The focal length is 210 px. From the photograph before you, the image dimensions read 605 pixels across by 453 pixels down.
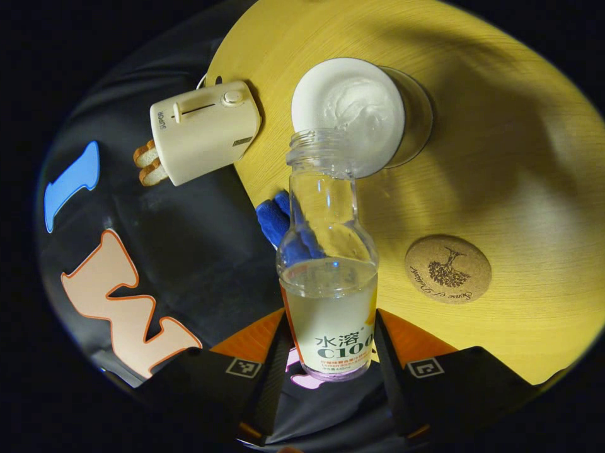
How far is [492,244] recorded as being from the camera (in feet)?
0.332

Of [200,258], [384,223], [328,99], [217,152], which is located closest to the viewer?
[328,99]

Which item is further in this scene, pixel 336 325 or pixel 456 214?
pixel 456 214

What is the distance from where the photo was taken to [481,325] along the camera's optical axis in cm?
13.1

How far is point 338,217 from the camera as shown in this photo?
94mm

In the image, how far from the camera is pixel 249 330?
105 mm

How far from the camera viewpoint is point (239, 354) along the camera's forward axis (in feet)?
0.254

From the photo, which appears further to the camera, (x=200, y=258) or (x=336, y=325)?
(x=200, y=258)

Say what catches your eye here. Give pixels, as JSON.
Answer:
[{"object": "teacup", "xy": [365, 113]}]

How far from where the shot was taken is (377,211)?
0.610 feet

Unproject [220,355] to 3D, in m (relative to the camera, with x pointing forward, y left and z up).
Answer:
(0.072, 0.043, -0.069)

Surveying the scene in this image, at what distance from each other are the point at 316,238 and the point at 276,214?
0.185m

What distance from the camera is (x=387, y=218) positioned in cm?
18.1

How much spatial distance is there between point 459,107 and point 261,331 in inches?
7.93

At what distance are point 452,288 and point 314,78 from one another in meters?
0.231

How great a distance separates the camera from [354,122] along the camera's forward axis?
0.115 metres

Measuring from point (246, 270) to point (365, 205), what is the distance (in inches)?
14.09

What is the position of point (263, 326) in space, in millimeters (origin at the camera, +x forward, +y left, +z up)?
(110, 27, -70)
